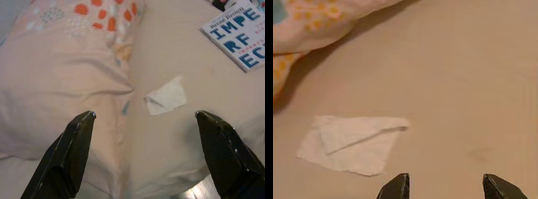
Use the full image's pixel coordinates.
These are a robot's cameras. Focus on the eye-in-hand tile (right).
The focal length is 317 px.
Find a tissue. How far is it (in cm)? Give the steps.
Position in the image: (354, 142)
Edges: (300, 145), (393, 146)
Size in pixels = √((393 - 300)² + (146 - 145)²) = 93 px
Physical size ≈ 10.3 cm
Distance from the camera = focal length × physical size / size in pixels = 317 × 10.3 / 93 = 35.1 cm
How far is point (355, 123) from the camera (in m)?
0.360
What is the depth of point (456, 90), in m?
0.397
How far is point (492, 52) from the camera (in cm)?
43.4
